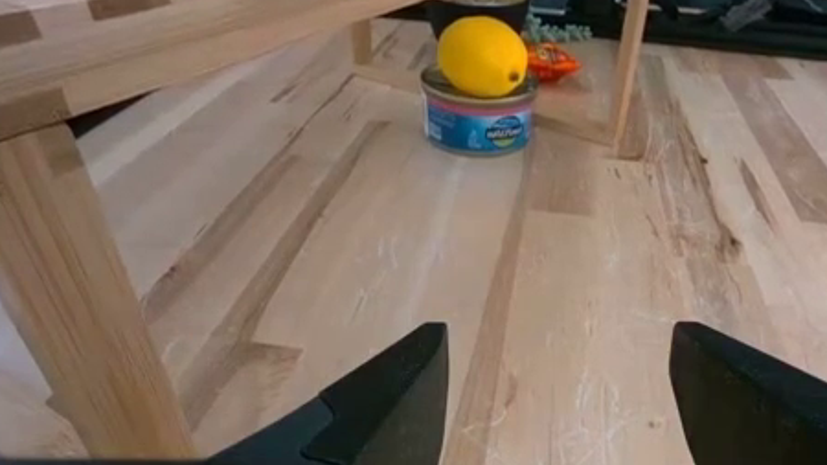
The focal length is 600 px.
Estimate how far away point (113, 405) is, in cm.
13.0
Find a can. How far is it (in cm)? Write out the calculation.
Pixel: (476, 125)
Edges: (424, 108), (532, 117)
Span in pixels = √((532 - 424)² + (117 - 108)²) = 108 px
Actual span ≈ 7.7 cm
Distance = focal length × actual span / span in pixels = 600 × 7.7 / 108 = 42.8 cm
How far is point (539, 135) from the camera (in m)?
0.46
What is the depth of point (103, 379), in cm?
12.6
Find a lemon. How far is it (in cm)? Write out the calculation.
Pixel: (480, 45)
Edges: (438, 56), (526, 56)
Span in pixels = 526 - 438 = 88 px
Actual span ≈ 5.9 cm
Distance = focal length × actual span / span in pixels = 600 × 5.9 / 88 = 40.2 cm
